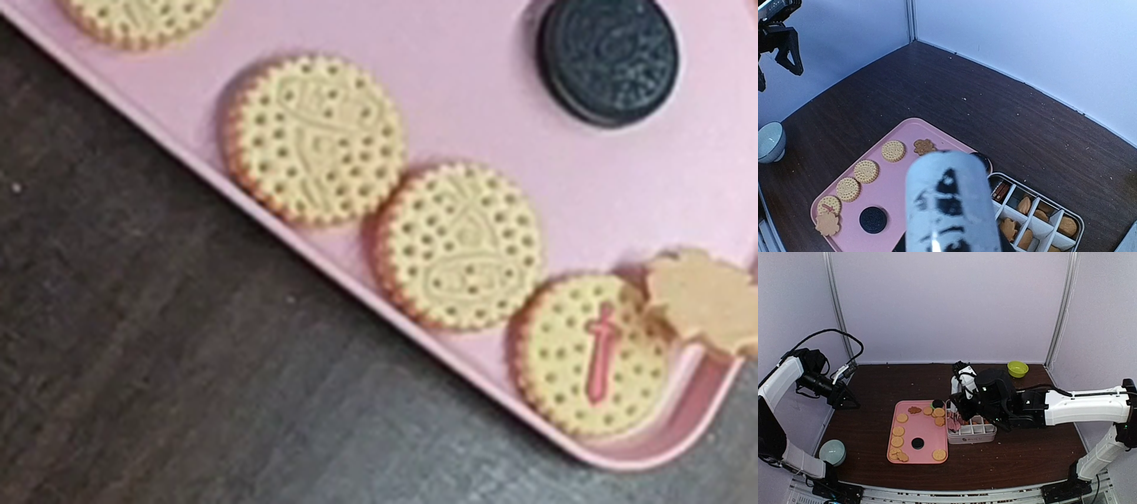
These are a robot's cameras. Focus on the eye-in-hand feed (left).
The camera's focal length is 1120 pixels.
(1) Exceeds 80 millimetres in width: the cookies located at (320,137)? Reply YES or NO.
Solution: NO.
(2) Quick one: depth of the cookies located at (320,137), in millimetres? No need to be exact. Don't use digits.
Solution: Two hundred ninety-nine millimetres.
